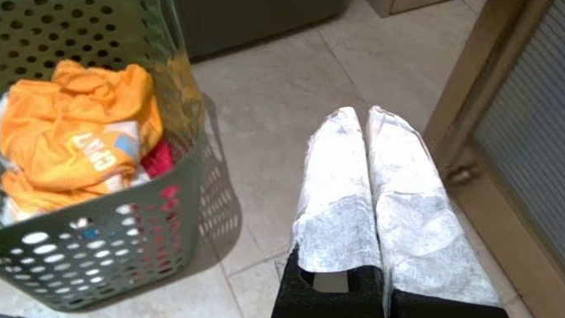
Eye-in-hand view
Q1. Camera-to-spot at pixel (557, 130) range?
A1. The picture puts the spot at pixel (557, 130) at a depth of 602 mm.

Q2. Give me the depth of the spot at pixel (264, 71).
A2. The spot at pixel (264, 71) is at a depth of 939 mm.

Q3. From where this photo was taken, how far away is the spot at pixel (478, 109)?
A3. The distance from the camera to the spot at pixel (478, 109) comes out to 597 mm.

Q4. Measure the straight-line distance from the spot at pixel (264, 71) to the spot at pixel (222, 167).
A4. Taking depth into account, the spot at pixel (264, 71) and the spot at pixel (222, 167) are 206 mm apart.

